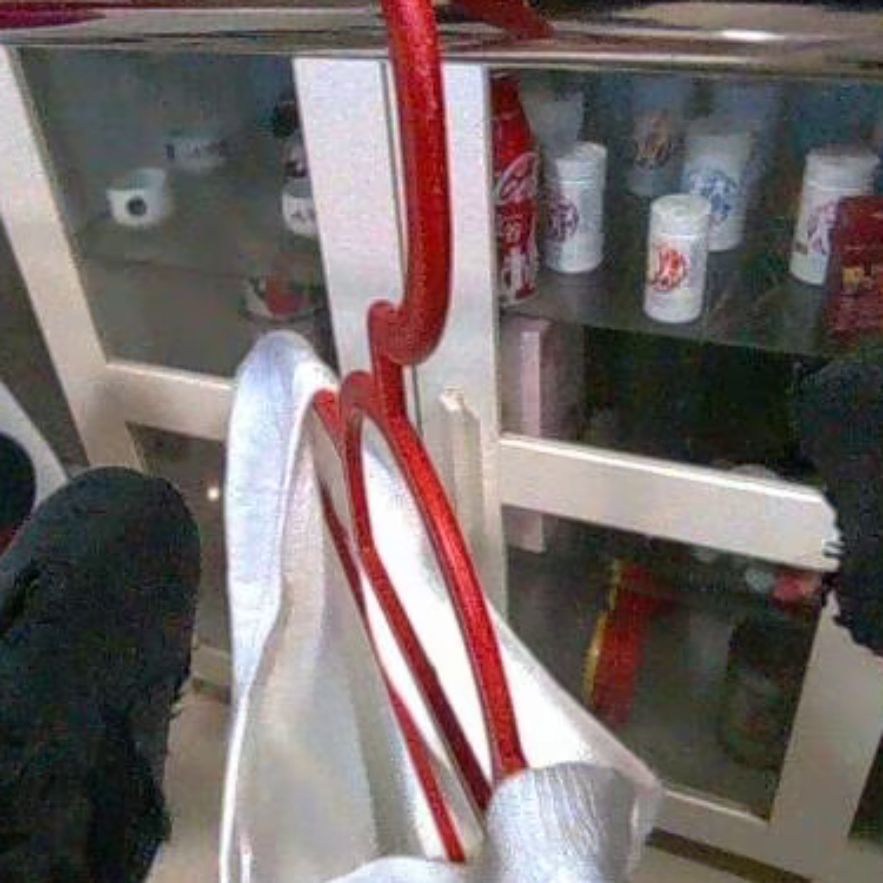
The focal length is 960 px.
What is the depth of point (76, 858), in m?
0.064
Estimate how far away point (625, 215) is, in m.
0.718
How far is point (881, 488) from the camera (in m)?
0.090
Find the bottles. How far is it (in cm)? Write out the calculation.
Pixel: (688, 229)
Edges: (672, 324), (680, 194)
Size in the image = √((680 − 672)² + (324 − 194)²) = 130 px
True size ≈ 9.3 cm
Depth = focal length × true size ÷ size in the image = 960 × 9.3 ÷ 130 = 68.7 cm
